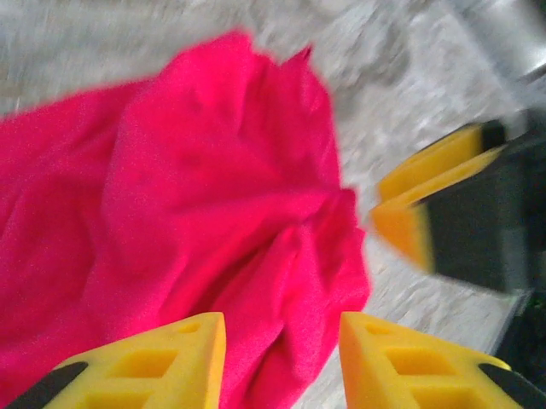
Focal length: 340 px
the point at (x=347, y=325) z distance from camera: 0.083 m.
3D dist the point at (x=370, y=311) to the point at (x=347, y=325): 0.239 m.
distance from camera to the point at (x=119, y=218): 0.160 m.
distance between the point at (x=235, y=219) and the point at (x=121, y=373): 0.115 m.
